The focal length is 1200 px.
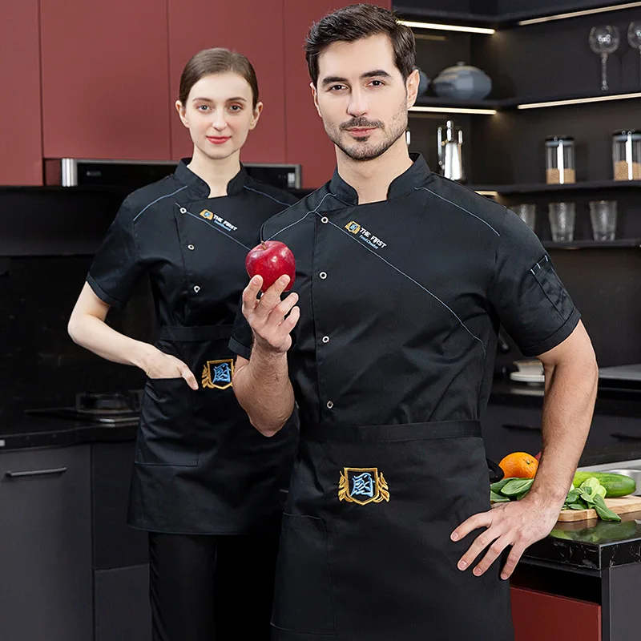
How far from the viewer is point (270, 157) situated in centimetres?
381

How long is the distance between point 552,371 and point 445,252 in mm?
241

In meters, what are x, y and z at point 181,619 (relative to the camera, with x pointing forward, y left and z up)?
(2.38, 0.28, -0.59)

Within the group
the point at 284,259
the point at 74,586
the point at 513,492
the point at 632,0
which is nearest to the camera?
the point at 284,259

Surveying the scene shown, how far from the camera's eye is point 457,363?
5.56 ft

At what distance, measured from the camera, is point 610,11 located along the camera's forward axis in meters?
4.40

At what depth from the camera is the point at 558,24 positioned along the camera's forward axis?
4598 millimetres

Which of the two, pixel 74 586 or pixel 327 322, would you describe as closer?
pixel 327 322

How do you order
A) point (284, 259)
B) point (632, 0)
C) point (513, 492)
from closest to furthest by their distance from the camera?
1. point (284, 259)
2. point (513, 492)
3. point (632, 0)

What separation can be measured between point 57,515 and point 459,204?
1836 mm

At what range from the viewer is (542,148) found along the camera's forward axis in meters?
4.72

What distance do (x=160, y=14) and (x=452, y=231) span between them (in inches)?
82.0

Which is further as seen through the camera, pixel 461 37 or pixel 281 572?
pixel 461 37

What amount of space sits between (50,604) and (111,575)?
0.18 m

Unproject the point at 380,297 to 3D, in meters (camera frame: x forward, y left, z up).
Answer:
(1.73, -0.09, 0.03)

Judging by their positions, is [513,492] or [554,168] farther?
[554,168]

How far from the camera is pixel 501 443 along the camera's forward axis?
13.3 ft

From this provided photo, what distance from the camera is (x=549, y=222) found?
469 cm

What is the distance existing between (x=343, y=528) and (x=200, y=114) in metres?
1.05

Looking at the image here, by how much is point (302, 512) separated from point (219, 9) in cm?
228

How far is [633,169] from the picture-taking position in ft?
13.8

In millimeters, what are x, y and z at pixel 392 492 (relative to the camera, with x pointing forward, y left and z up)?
(1687, -101, -242)

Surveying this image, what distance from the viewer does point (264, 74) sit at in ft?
12.4
